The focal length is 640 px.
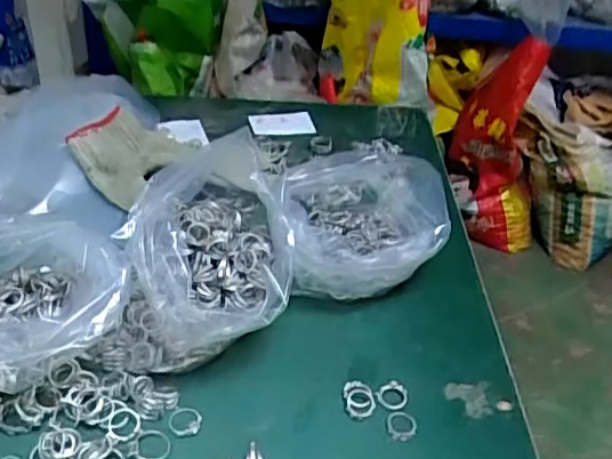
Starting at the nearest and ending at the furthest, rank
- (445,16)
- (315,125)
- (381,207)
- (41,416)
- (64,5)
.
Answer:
1. (41,416)
2. (381,207)
3. (64,5)
4. (315,125)
5. (445,16)

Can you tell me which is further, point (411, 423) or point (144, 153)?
point (144, 153)

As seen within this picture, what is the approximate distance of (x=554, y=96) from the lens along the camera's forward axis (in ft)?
6.320

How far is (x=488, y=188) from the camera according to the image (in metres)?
1.827

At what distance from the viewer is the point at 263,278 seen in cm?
45.8

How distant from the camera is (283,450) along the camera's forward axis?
0.416 m

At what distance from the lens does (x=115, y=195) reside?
59.4 cm

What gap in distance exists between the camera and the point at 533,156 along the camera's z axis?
177.7 cm

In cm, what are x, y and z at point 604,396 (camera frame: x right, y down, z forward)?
(65.0, 36.5, 140.2)

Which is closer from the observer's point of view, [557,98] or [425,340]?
[425,340]

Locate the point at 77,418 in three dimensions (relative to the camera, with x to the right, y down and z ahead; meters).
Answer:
(-0.150, 0.124, 0.414)

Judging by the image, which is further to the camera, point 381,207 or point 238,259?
point 381,207

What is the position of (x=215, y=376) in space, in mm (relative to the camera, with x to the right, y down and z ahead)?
(-65, 105, 453)

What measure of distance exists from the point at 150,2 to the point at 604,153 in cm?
125.9

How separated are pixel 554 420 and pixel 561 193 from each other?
2.335 ft

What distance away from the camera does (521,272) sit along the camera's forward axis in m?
1.800

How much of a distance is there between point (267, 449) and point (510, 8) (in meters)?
1.651

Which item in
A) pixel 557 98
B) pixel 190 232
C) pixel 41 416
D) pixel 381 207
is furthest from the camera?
pixel 557 98

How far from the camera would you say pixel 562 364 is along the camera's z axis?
4.934 ft

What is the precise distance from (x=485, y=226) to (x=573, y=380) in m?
0.549

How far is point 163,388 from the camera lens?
0.441 m

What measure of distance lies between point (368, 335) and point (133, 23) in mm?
1344

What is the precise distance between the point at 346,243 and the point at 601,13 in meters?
1.592
